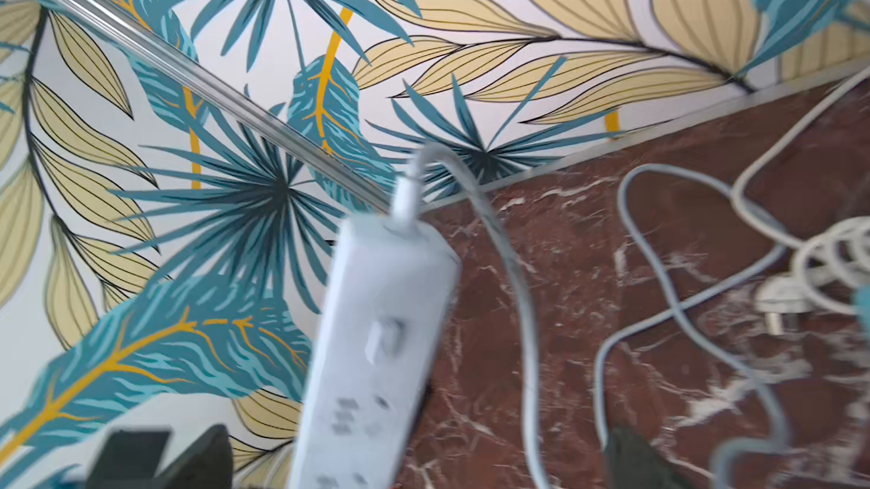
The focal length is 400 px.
Prompt: wrist view, how much up or down to line the jaws with the power strip at pixel (395, 270)? Give it in cm.
Response: up: 1.0

Prompt: What distance is the plug at pixel (780, 300) from the robot's fingertips? Give it in cm. Number only.
Response: 38.3

Prompt: Robot self-check: advance 10 centimeters in gripper direction; still short of the power strip at pixel (395, 270)? Write 1 for yes and 0 for no.
Response: 0

